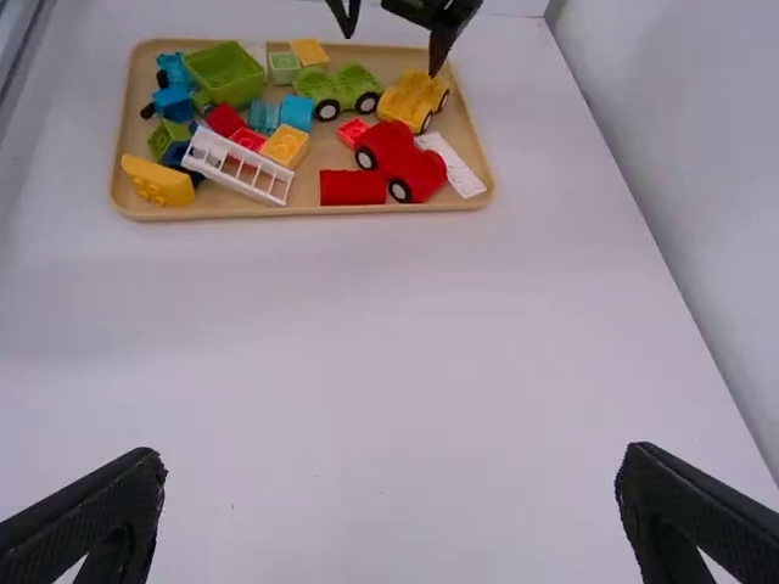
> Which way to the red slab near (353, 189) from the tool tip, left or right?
Left
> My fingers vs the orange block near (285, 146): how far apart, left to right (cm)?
Left: 10.8 centimeters
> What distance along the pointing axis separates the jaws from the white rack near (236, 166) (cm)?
Roughly 39.5 centimeters
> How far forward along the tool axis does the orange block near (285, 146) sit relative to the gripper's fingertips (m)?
Roughly 0.421 meters
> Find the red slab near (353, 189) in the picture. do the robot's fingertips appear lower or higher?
Lower
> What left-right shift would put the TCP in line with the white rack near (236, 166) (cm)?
Left: 15.0 centimeters
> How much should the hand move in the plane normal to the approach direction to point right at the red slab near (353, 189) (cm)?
Left: 3.9 centimeters and down: 3.5 centimeters
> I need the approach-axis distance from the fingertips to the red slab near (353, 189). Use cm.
Roughly 39.2 centimeters
